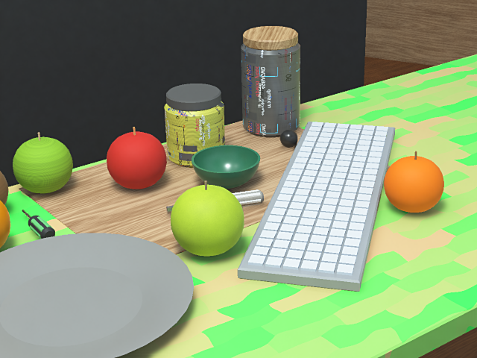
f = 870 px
Tell me the distance from the camera to pixel (332, 130).
Options: 165in | 50in | 90in

50in

Depth-wise, which is further back, pixel (294, 253) or the jar at (270, 80)?
Options: the jar at (270, 80) | pixel (294, 253)

the jar at (270, 80)

Straight-line distance, the jar at (270, 80) to the screwdriver at (39, 226)?
Options: 9in | 5in | 16in | 28in

16in

